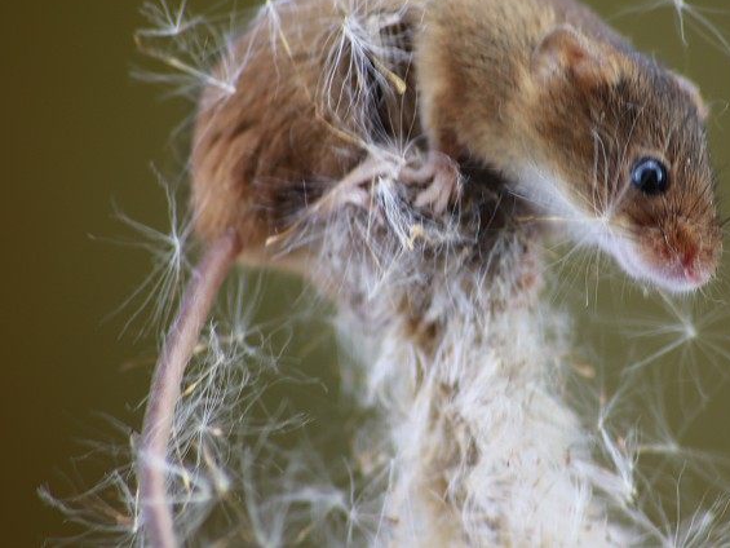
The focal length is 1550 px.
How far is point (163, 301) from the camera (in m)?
0.143
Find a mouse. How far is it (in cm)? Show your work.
Position in the image: (463, 127)
Opposite edges: (194, 189), (695, 85)
Apparent size = sqrt((695 - 194)^2 + (189 - 85)^2) = 512 px
Real size: about 4.3 cm
Depth = focal length * real size / apparent size = 1550 * 4.3 / 512 = 13.0 cm
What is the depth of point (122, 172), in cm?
18.2
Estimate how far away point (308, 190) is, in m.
0.130
